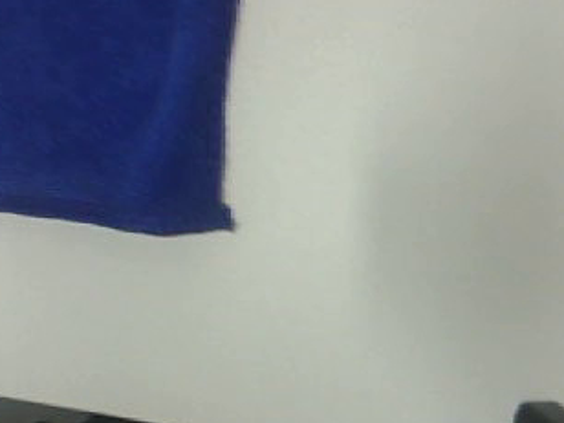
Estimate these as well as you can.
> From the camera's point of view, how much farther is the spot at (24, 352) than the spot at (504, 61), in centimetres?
Approximately 4.9 cm.
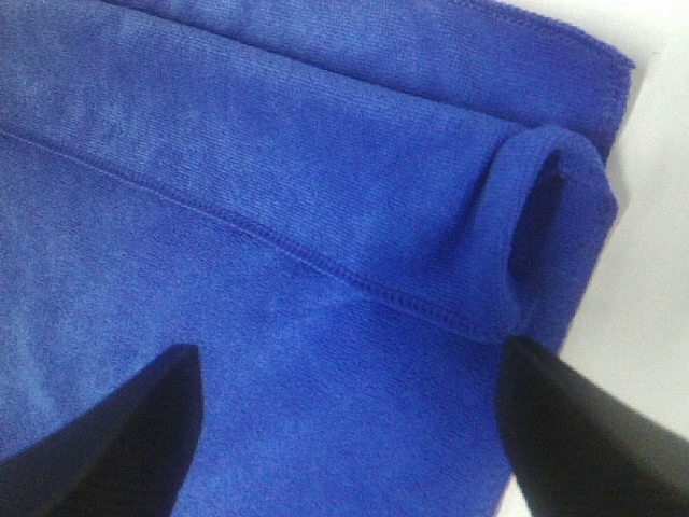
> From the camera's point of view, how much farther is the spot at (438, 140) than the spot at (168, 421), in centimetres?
Approximately 5.6 cm.
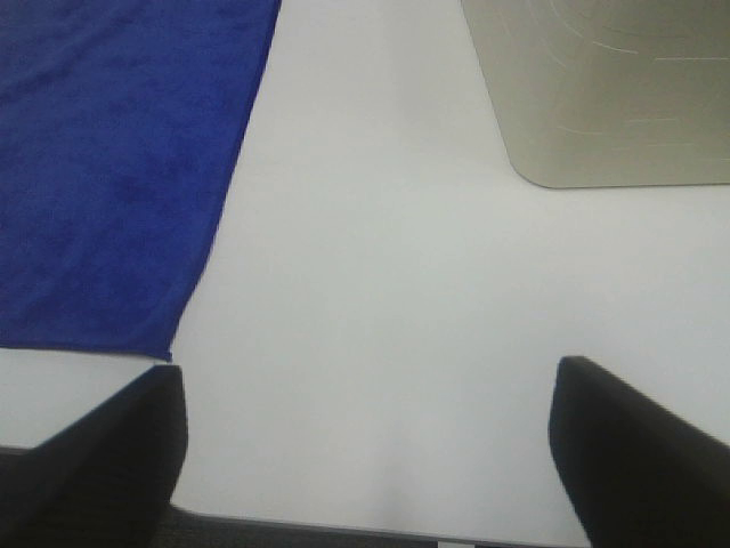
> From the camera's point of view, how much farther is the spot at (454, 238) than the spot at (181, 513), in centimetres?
Approximately 9.0 cm.
